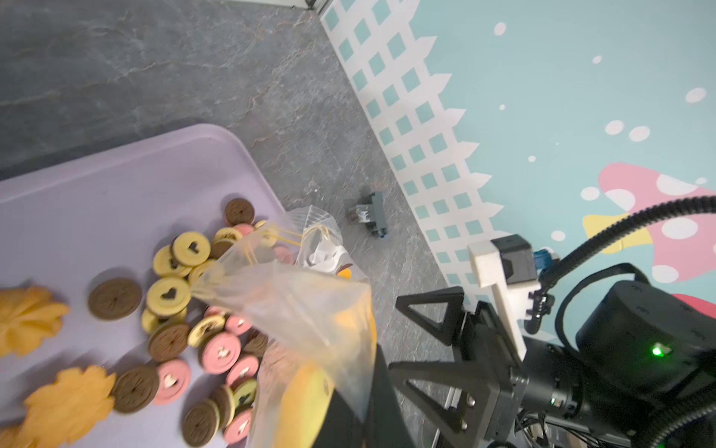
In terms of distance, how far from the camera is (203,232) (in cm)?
25.5

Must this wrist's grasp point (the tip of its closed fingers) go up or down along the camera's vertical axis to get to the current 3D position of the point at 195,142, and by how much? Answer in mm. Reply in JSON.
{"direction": "up", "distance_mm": 126}

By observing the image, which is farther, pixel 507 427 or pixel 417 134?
pixel 417 134

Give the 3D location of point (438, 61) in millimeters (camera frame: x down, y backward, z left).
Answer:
(-250, -429, -132)

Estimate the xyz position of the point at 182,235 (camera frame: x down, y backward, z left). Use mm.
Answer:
(16, -230, 164)

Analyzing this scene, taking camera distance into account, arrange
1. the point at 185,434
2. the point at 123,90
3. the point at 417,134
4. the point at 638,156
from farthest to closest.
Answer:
the point at 417,134, the point at 638,156, the point at 123,90, the point at 185,434

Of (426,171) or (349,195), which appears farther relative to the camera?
(426,171)

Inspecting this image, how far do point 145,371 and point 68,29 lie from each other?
28.4cm

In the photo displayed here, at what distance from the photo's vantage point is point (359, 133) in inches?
18.56

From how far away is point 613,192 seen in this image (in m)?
0.373

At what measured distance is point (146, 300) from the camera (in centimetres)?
20.5

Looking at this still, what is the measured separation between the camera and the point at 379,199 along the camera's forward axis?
0.434 metres

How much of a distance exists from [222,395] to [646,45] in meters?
0.578

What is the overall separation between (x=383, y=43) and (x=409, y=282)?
0.424m

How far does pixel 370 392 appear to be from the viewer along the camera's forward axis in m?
0.070

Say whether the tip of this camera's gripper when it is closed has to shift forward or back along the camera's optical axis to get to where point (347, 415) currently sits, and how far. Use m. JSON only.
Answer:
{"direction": "back", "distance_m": 0.033}

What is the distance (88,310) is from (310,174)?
0.844 feet

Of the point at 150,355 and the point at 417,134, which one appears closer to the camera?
the point at 150,355

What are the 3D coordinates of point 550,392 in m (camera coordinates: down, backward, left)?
(0.139, -0.211, -0.160)

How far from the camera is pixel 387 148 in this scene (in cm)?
55.9

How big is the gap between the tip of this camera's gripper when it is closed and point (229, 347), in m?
0.190

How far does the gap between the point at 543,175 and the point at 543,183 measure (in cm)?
1.3

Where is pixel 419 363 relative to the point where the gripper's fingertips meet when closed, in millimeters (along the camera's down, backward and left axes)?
(64, -114, -49)

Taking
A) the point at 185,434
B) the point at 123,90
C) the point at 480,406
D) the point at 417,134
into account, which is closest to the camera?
the point at 480,406

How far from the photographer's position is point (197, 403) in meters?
0.215

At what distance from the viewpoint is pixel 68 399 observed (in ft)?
0.550

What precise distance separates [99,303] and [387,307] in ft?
1.137
